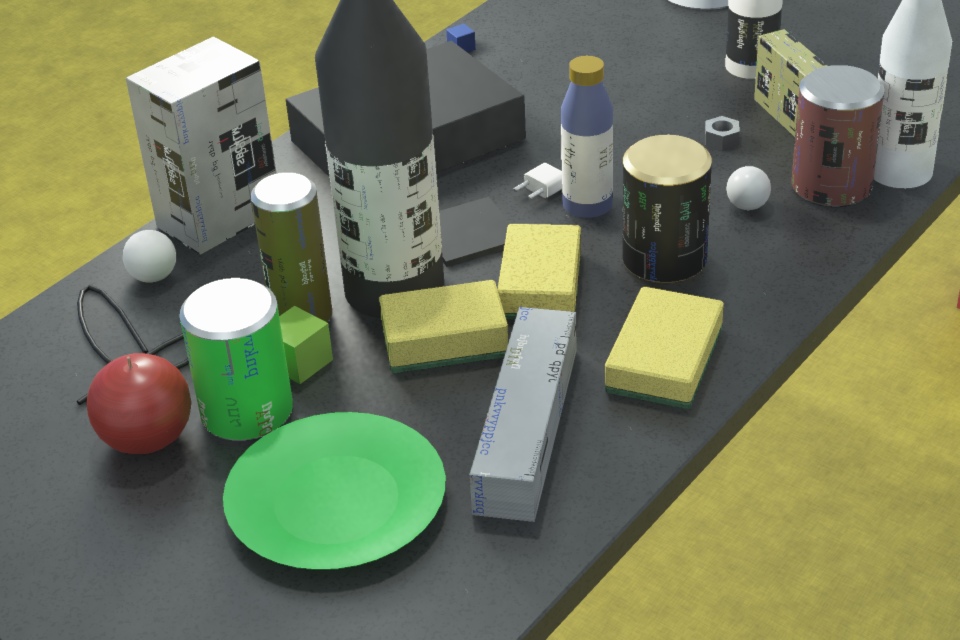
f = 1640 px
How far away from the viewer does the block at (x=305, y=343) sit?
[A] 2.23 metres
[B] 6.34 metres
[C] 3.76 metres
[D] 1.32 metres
[D]
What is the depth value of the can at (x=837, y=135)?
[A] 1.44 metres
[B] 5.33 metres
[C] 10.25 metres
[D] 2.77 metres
[A]
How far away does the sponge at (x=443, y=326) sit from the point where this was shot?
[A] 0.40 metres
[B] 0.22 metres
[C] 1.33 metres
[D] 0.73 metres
[C]
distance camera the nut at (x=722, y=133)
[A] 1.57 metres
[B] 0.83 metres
[A]
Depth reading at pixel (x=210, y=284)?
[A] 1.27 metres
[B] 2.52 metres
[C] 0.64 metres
[A]
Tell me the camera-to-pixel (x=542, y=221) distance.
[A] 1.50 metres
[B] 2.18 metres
[A]
